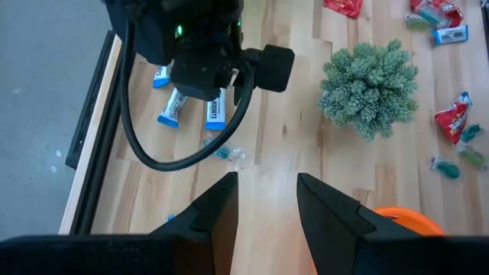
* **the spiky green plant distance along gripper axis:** 0.257 m
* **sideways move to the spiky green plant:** 0.162 m to the right
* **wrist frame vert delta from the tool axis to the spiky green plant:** 0.007 m up
